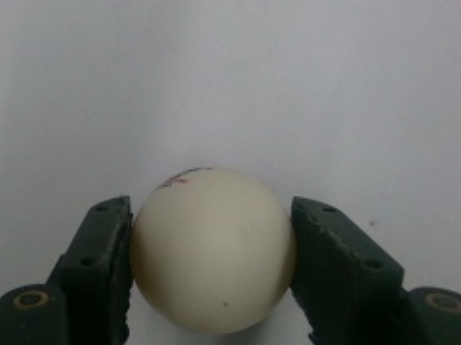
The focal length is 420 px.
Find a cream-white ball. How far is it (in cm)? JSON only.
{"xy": [212, 262], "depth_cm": 7.8}
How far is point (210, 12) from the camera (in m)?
0.129
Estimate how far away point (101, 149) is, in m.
0.135
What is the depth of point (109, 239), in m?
0.081
